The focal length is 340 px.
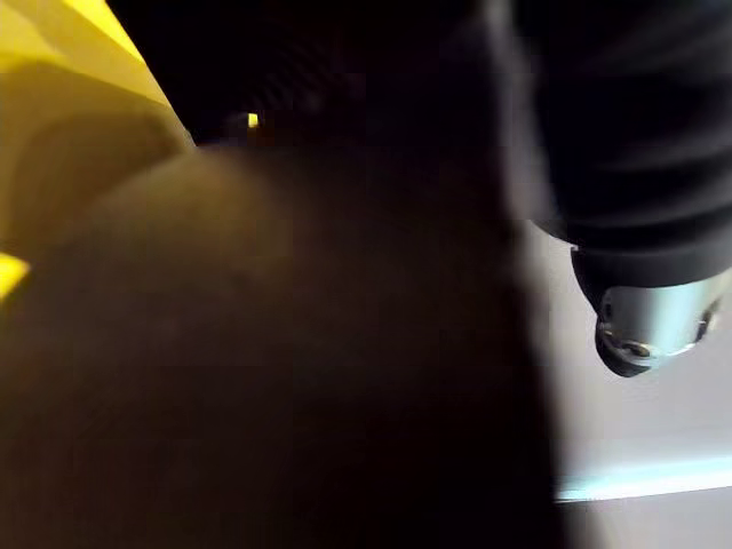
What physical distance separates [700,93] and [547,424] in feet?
0.224

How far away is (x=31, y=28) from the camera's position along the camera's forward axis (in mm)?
75

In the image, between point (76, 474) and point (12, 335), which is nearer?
point (76, 474)

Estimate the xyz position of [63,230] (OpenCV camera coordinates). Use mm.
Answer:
(-94, -17, 105)

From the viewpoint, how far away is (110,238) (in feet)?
0.327

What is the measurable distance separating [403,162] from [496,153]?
0.076 feet

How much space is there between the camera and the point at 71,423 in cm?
6.6

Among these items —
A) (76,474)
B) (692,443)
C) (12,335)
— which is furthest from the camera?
(692,443)

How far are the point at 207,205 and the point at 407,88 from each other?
0.066 meters

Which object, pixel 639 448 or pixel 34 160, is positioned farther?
pixel 639 448

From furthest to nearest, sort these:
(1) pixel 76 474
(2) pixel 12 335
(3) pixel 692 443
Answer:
(3) pixel 692 443, (2) pixel 12 335, (1) pixel 76 474

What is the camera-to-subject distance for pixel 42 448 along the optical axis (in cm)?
6.3

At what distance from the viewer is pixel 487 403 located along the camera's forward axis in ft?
0.126

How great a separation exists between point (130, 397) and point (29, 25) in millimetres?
86

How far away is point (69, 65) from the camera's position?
8.0 centimetres

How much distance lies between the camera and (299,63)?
7.8cm

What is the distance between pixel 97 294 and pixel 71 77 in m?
0.052

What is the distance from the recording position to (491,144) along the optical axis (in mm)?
66

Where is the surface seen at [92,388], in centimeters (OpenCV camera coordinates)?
(-5.8, 2.1, 7.1)

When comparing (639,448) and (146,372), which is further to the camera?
(639,448)

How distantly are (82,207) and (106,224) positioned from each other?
0.013 meters

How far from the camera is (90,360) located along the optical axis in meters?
0.075

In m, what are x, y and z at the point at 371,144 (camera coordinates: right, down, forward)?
(-0.001, -0.037, 0.091)
